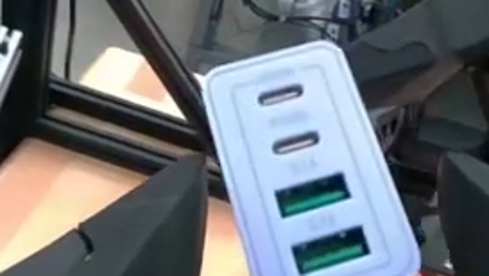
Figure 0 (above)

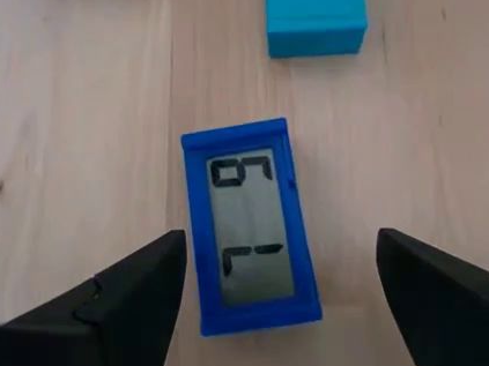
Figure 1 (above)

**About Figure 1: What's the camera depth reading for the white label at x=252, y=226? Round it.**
0.12 metres.

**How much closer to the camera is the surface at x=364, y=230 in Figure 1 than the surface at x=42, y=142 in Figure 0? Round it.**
0.43 metres.

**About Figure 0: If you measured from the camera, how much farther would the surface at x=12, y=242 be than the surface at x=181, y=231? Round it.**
0.37 metres.

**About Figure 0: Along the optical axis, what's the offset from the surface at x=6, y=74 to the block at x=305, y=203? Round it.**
-0.39 metres.

